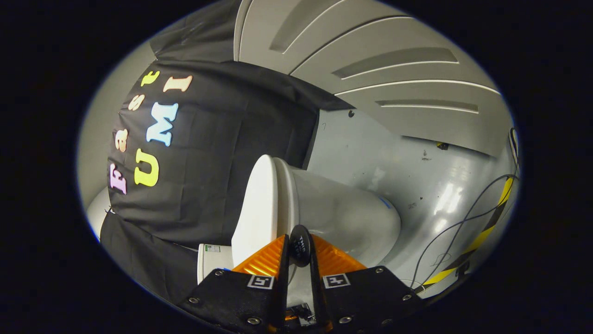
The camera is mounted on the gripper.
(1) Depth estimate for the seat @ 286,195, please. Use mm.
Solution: approx. 185 millimetres
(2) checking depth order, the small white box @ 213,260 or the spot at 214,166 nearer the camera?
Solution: the small white box @ 213,260
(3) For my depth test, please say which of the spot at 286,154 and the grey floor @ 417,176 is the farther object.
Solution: the spot at 286,154
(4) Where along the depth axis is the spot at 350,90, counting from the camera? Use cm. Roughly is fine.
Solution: approx. 23 centimetres
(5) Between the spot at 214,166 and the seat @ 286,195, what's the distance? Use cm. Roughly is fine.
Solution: approx. 93 centimetres
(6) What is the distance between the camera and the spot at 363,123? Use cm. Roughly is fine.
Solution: approx. 60 centimetres
